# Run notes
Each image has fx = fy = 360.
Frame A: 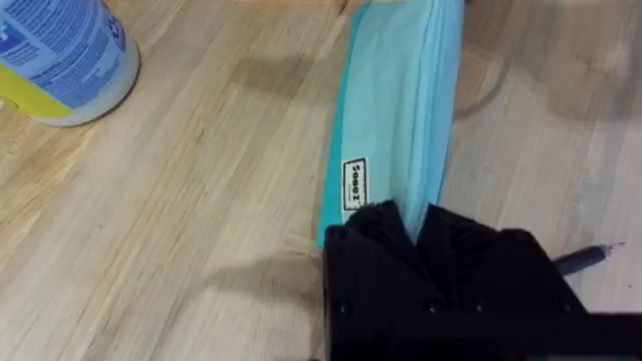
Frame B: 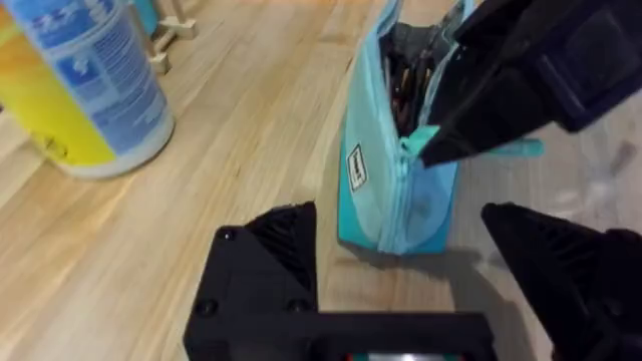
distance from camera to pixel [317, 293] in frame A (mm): 258
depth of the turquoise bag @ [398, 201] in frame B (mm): 213
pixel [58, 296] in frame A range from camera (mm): 265
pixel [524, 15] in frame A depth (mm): 318
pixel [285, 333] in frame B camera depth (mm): 110
